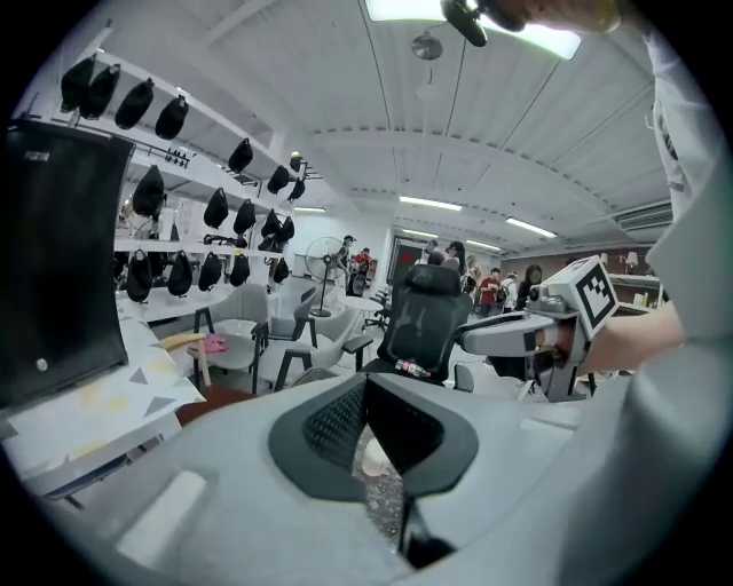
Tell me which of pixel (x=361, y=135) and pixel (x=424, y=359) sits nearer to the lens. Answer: Pixel (x=424, y=359)
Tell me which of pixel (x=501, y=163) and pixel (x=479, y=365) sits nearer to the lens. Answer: Pixel (x=501, y=163)
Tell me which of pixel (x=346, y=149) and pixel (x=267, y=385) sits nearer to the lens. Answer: Pixel (x=267, y=385)
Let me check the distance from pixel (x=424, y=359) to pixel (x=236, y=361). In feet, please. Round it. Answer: Approx. 4 ft
